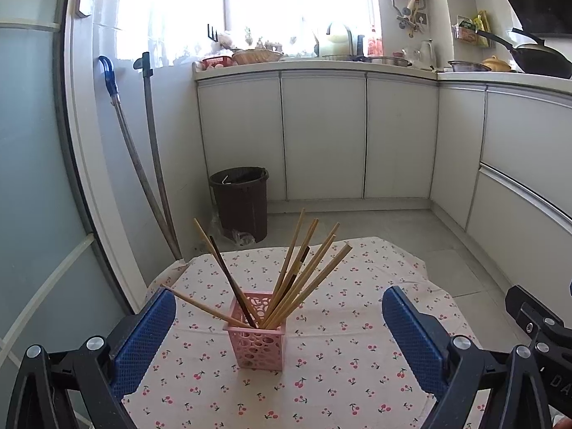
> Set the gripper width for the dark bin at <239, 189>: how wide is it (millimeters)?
About 217 millimeters.
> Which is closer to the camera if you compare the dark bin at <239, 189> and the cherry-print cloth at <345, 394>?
The cherry-print cloth.
